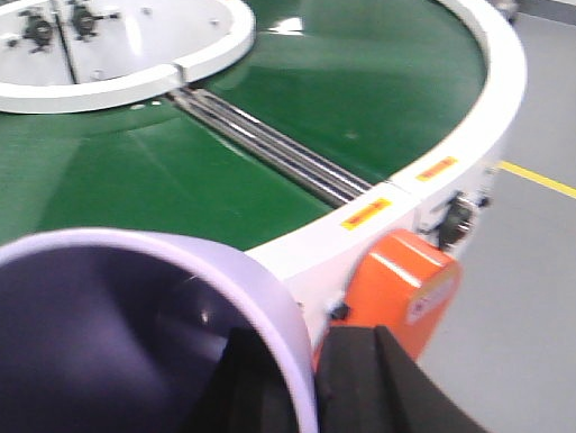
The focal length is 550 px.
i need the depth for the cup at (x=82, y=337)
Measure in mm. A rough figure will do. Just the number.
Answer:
150
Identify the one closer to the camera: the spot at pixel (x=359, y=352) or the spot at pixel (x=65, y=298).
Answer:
spot at pixel (x=359, y=352)
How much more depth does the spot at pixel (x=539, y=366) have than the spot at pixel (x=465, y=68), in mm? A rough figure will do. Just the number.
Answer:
452
